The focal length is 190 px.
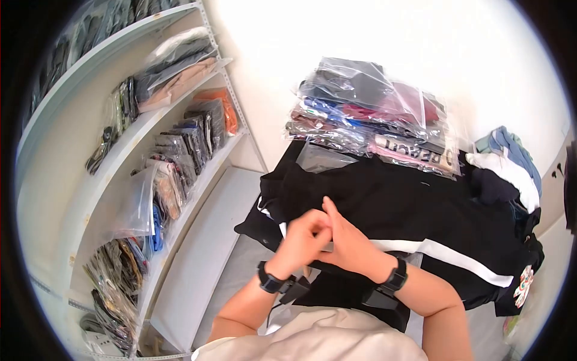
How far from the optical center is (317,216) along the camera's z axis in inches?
12.87

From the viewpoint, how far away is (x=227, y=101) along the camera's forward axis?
0.844m

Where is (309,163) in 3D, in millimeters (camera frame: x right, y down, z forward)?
(33, -74, 558)

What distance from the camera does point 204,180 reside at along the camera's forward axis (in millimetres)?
797

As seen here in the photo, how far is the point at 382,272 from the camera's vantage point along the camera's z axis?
278 millimetres

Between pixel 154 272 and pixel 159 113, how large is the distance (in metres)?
0.631

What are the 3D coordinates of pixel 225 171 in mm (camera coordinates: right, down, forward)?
(-603, -133, 1453)

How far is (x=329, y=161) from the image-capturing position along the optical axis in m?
0.558

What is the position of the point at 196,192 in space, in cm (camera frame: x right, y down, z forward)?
(-45.5, 2.0, 74.1)

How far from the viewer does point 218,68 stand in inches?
27.38

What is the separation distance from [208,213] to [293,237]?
1.117 metres

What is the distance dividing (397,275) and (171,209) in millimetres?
803

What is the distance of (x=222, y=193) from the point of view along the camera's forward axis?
131.4cm

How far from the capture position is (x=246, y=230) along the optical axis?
0.505 m

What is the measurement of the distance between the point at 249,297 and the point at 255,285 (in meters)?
0.032

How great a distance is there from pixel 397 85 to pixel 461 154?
382 mm

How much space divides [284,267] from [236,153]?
1.168 meters

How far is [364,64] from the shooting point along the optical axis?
18.80 inches
